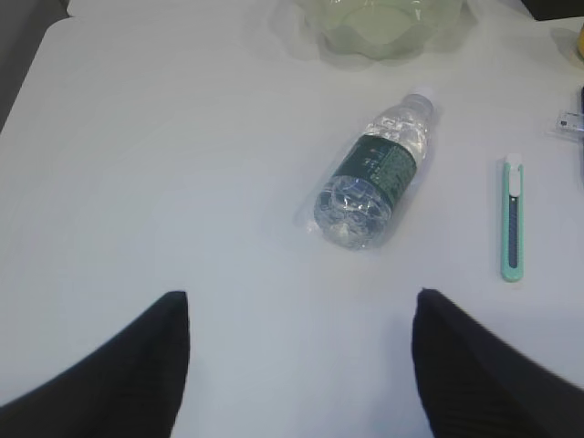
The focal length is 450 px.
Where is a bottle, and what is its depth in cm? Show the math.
Pixel: (358, 200)
Endpoints: (352, 151), (410, 181)
Size in pixels = sqrt((410 - 352)^2 + (181 - 151)^2) = 65 px
Actual size ≈ 5.5 cm
Depth = focal length * actual size / size in pixels = 450 * 5.5 / 65 = 38.1 cm
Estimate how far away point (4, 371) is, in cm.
34.9
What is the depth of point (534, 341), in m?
0.325
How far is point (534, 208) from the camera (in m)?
0.391
